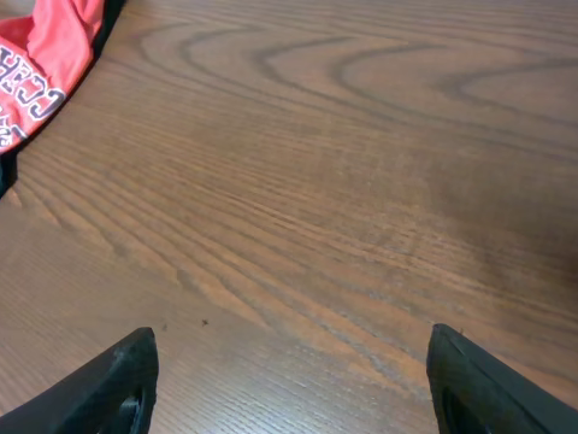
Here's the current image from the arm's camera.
**What's farther from the viewpoint: the spot at <92, 218> or the spot at <491, 347>? Answer in JSON.**
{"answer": "spot at <92, 218>"}

**Depth difference? the spot at <195, 275> vs. the spot at <467, 204>. I need it in meters. Answer in JSON.**
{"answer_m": 0.049}

**Now find how far the spot at <237, 29> is from the spot at <195, 275>. I need it in meters. Answer in JSON.**
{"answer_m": 0.290}

**Depth estimate for the spot at <237, 29>, please. I need it in meters. Answer in JSON.**
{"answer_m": 0.449}

**quick check: the spot at <48, 218> or the spot at <463, 29> closer to cam? Answer in JSON.**
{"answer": "spot at <463, 29>"}

**Let me check the distance from the spot at <48, 218> to the spot at <463, 29>. I need it in meters. Answer in JSON.**
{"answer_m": 0.461}

